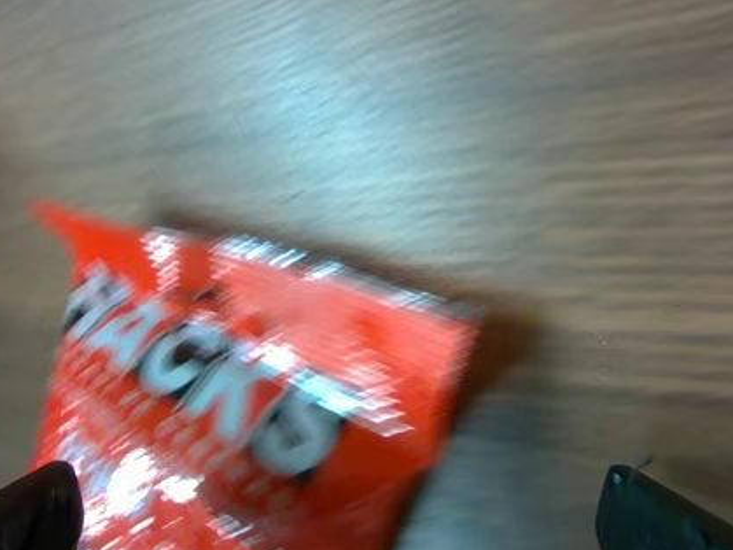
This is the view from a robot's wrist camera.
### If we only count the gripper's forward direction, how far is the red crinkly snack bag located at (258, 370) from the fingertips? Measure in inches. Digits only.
1.1

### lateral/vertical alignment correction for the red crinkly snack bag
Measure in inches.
0.7 to the left, 0.2 up

